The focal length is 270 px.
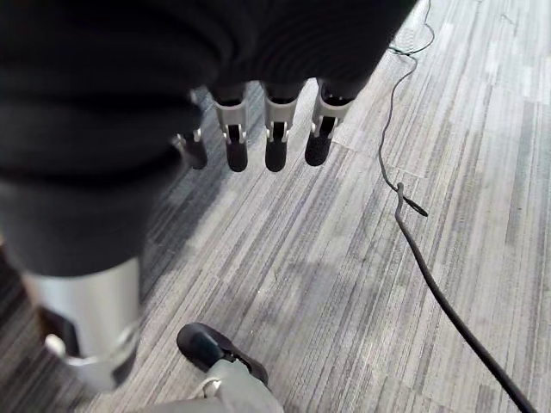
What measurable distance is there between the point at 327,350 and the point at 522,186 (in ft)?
2.29

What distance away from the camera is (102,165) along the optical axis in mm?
60

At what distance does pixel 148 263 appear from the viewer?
61.0cm

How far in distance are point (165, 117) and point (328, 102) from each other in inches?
3.50

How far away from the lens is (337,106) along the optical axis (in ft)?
0.43

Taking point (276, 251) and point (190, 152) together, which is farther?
point (276, 251)

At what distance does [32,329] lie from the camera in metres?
0.56

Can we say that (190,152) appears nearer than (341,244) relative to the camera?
Yes

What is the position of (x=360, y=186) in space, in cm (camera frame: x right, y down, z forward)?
(24.0, -9.4, 71.2)

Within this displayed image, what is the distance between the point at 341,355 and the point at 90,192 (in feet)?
1.96

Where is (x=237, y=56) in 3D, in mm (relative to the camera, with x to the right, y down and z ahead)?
(-8, -42, 69)

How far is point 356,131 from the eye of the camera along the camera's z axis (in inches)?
30.93

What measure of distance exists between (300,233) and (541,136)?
2.678 feet

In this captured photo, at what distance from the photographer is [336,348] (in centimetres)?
55.8

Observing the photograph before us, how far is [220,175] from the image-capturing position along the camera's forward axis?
708 millimetres

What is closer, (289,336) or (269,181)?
(289,336)

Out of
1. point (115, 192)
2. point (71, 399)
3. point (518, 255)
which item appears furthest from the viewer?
point (518, 255)

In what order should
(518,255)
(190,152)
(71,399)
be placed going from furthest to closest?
(518,255)
(71,399)
(190,152)

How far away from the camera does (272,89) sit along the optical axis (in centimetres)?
13.9

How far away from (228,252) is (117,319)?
539 millimetres

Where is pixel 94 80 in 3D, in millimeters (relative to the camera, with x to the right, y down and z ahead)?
(-34, -27, 52)

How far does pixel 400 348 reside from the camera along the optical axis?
56.2 cm

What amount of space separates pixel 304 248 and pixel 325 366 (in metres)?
0.25
